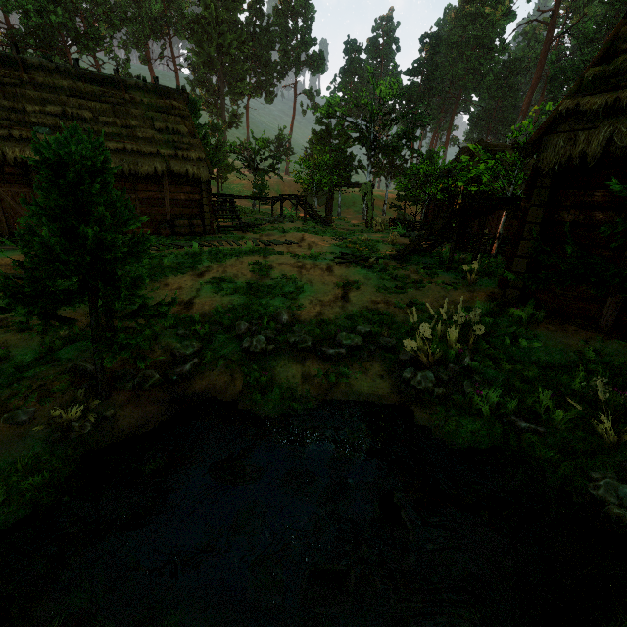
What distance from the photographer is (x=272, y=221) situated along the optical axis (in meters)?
21.6

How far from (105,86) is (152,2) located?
3878 centimetres

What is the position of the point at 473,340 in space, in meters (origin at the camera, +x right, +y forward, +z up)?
(3.38, 6.62, -0.57)

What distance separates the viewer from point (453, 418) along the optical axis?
5.17 metres

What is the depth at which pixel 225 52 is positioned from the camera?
146 feet

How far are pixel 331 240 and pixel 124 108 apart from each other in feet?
40.5

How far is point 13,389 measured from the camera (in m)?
4.81

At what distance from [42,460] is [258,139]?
3509 cm

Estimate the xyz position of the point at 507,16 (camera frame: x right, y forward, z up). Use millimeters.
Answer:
(27139, 43750, 41494)

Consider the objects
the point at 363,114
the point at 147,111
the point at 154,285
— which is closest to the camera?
the point at 154,285

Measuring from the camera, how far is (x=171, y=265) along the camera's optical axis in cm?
1048

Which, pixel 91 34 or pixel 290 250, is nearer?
pixel 290 250

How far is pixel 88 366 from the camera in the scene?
5297 millimetres

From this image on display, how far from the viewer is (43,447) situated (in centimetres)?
413

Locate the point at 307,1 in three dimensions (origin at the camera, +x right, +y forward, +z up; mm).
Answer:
(-965, 47500, 47277)

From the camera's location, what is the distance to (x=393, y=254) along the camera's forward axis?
12273 millimetres

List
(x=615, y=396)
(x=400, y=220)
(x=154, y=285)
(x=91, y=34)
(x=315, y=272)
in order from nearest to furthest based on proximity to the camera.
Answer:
(x=615, y=396), (x=154, y=285), (x=315, y=272), (x=400, y=220), (x=91, y=34)

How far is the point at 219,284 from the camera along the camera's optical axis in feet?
30.9

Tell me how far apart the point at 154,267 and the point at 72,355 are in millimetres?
5227

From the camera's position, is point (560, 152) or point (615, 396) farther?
point (560, 152)

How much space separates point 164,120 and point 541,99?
245 feet

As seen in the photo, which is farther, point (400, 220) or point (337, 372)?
point (400, 220)

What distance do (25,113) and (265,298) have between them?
14.6 meters
